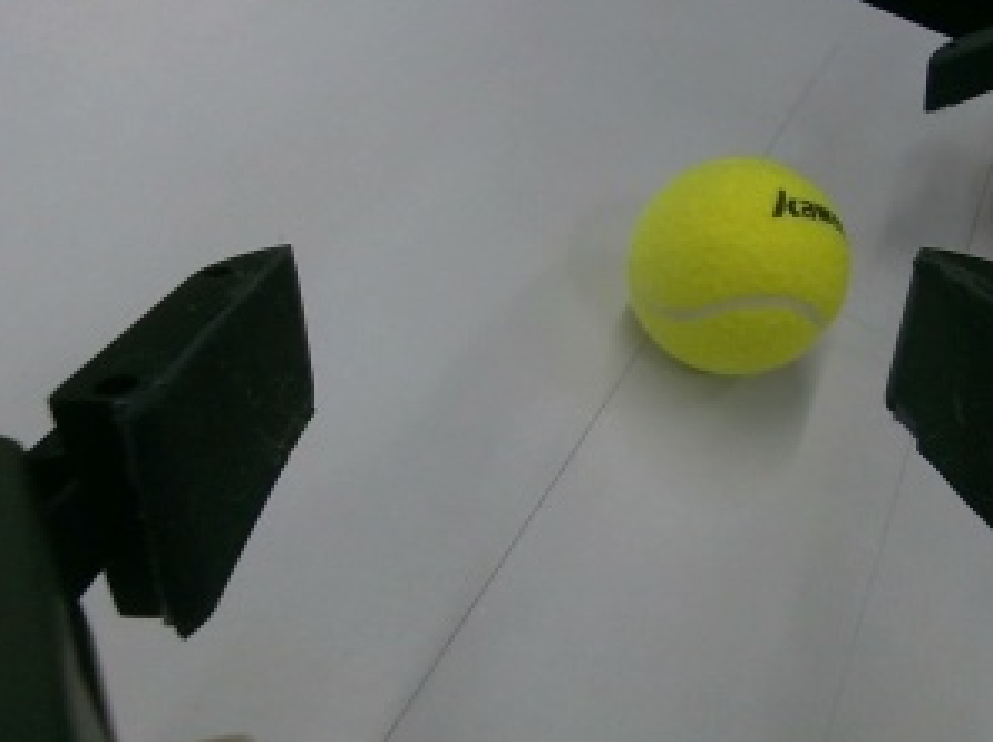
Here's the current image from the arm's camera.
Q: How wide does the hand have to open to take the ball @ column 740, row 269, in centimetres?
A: 6.4 cm
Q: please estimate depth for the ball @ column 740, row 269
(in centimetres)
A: 19.4 cm
